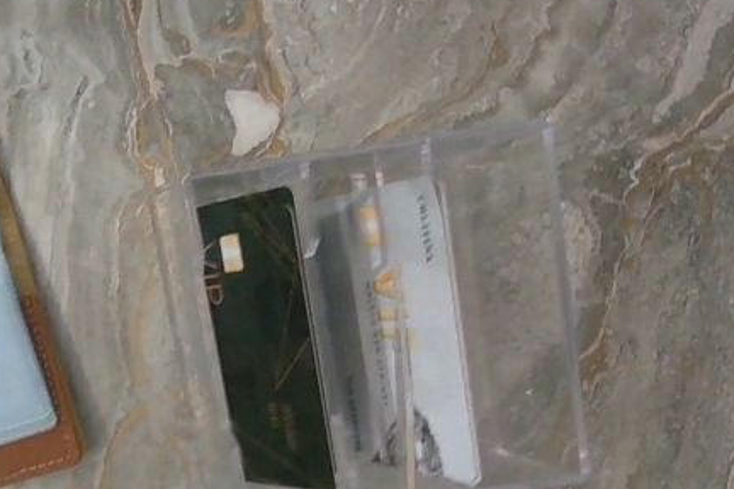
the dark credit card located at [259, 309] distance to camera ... 0.200m
